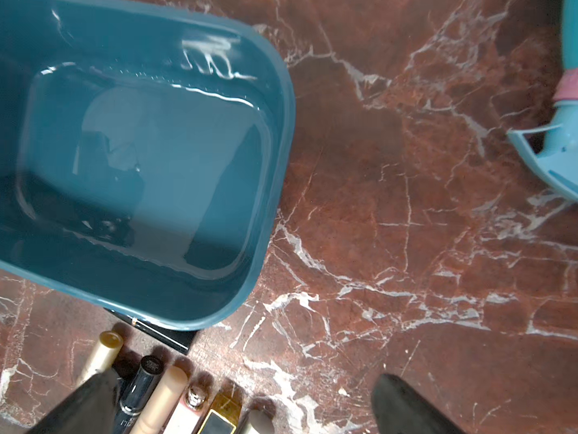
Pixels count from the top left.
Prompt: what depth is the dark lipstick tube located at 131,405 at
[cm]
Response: About 19.8 cm.

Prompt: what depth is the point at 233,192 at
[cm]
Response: About 21.0 cm.

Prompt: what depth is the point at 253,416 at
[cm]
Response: About 20.5 cm.

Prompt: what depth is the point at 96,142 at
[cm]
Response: About 21.4 cm.

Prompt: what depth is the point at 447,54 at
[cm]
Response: About 21.3 cm.

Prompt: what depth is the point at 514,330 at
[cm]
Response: About 21.5 cm.

